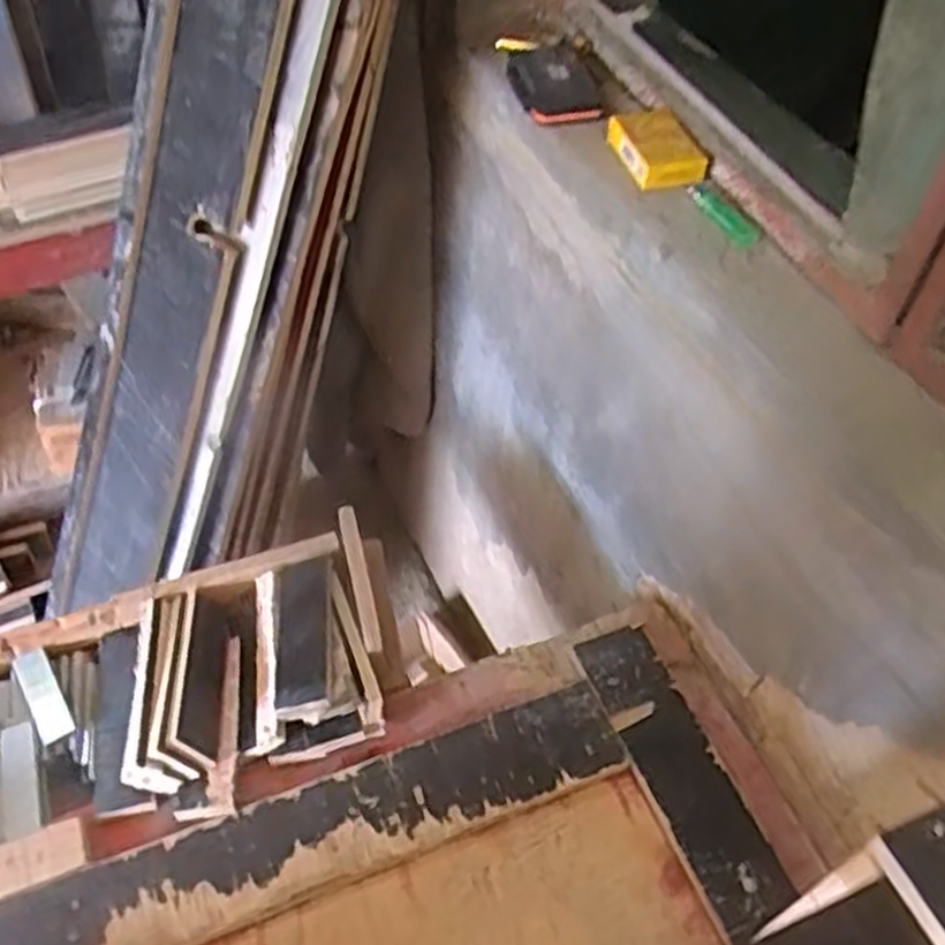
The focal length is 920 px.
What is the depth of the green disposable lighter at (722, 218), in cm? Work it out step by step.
Edges: (695, 186), (754, 245)
Physical span: about 7.1 cm
Apparent span = sqrt((754 - 695)^2 + (245 - 186)^2) = 83 px
Depth = focal length * physical span / apparent span = 920 * 7.1 / 83 = 78.7 cm
